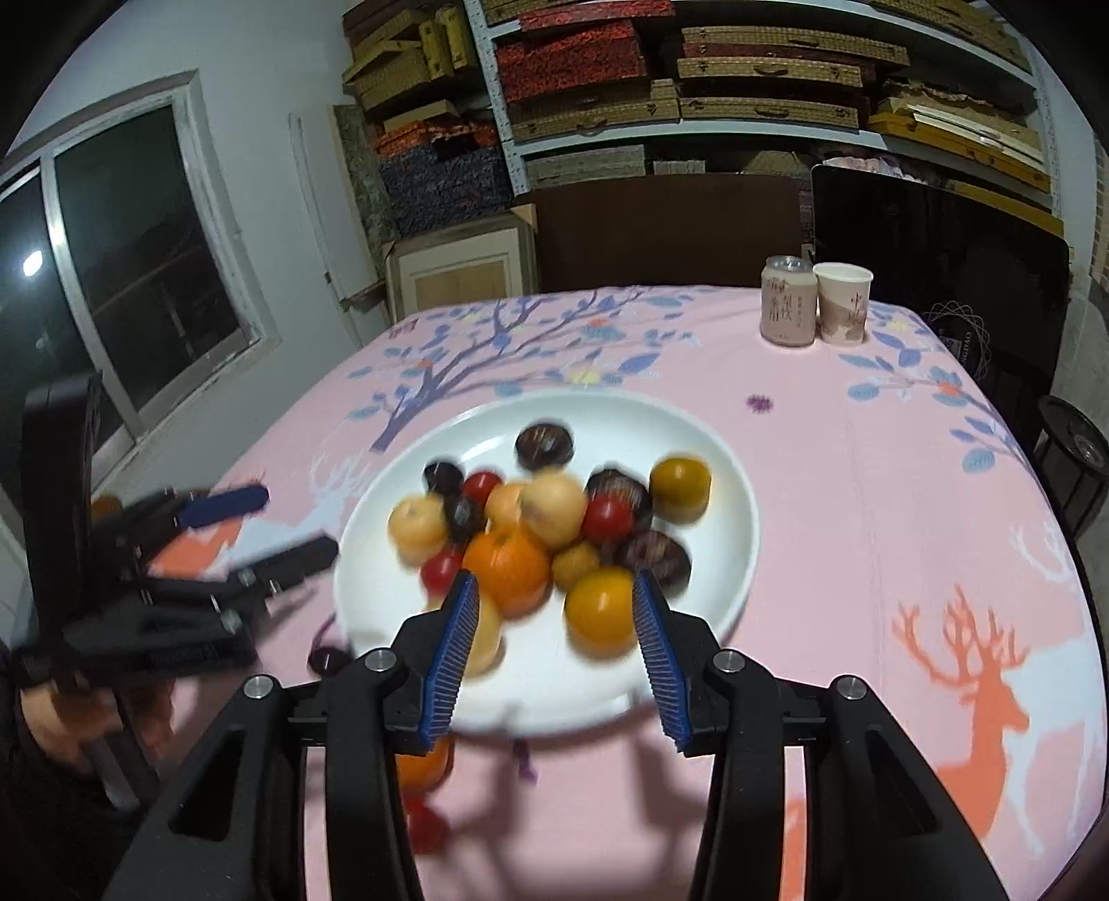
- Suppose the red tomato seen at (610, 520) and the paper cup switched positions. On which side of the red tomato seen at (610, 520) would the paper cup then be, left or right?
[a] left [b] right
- a
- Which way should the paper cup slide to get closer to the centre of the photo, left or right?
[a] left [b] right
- a
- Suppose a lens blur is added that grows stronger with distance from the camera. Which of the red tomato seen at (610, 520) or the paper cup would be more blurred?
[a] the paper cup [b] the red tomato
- a
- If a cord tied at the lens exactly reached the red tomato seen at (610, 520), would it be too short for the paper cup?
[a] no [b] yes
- b
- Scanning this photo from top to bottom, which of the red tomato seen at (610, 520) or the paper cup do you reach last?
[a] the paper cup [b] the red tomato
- b
